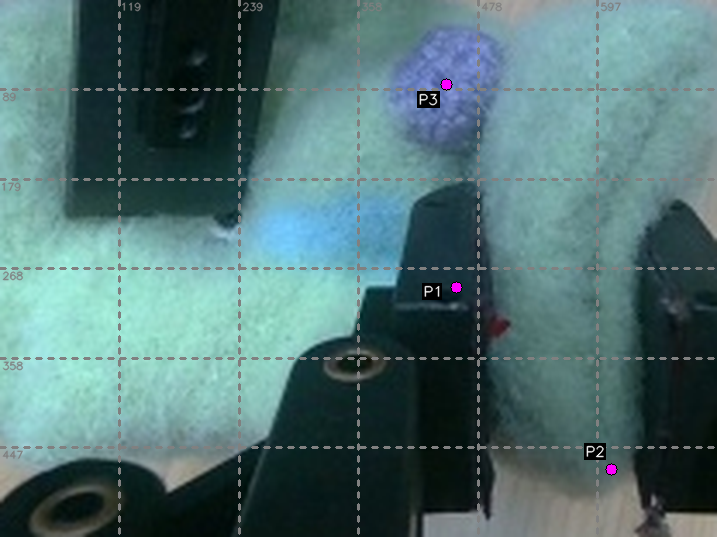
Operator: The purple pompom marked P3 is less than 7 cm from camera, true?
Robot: No
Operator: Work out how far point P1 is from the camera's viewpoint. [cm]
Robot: 7.8
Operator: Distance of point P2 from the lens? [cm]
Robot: 8.2
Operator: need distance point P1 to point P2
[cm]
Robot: 2.8
